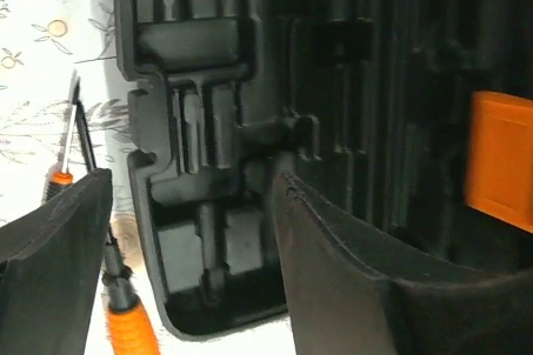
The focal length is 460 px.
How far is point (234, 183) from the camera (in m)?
0.239
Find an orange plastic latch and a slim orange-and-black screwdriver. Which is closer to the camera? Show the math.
Orange plastic latch: at (521, 158), depth ≈ 12.9 cm
Slim orange-and-black screwdriver: at (130, 327), depth ≈ 25.8 cm
Compare the depths: 12.9 < 25.8
Answer: orange plastic latch
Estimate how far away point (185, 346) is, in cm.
30.8
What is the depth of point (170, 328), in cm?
23.8
